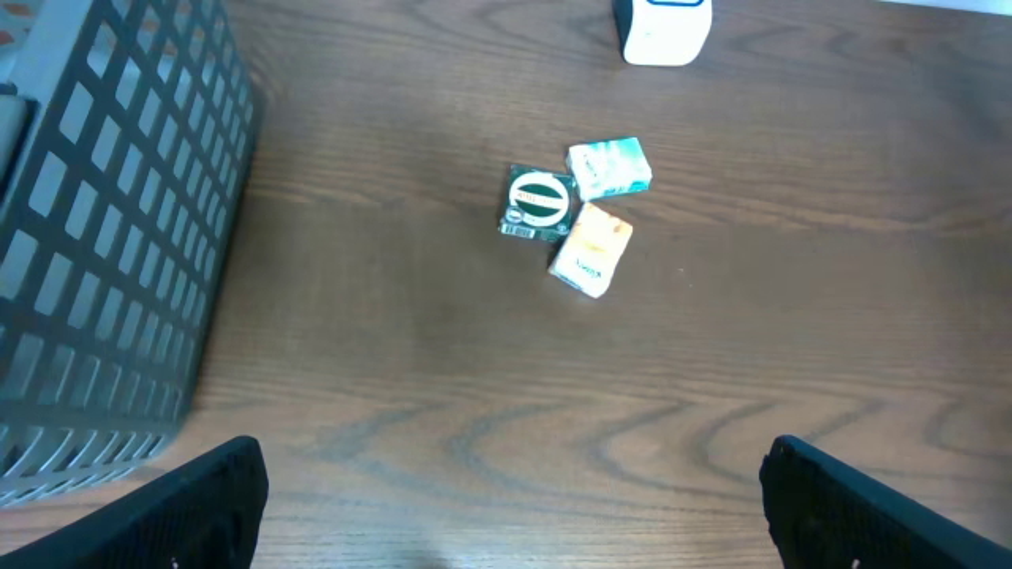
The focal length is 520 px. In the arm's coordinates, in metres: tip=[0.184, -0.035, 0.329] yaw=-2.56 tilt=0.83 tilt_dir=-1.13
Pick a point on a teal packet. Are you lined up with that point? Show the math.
Teal packet: pixel (539, 215)
Going straight down, the gripper lands at: (445, 478)
Gap right in the picture ≈ 0.074 m
Gap up in the picture ≈ 0.228 m
Picture right, in the arm's axes = (cos(yaw), sin(yaw)) = (cos(-2.56), sin(-2.56)) = (-0.836, -0.549)
Picture up, in the arm's axes = (-sin(yaw), cos(yaw)) = (0.549, -0.836)
Move = gap right × picture right + gap up × picture up = 0.074 × (-0.836, -0.549) + 0.228 × (0.549, -0.836) = (0.063, -0.231) m
New position = tip + move = (0.184, -0.035) + (0.063, -0.231) = (0.247, -0.266) m
Length of the move = √(0.063² + (-0.231)²) = 0.239 m
Lined up (within 0.02 m)? 0.239 ≥ 0.02, so no
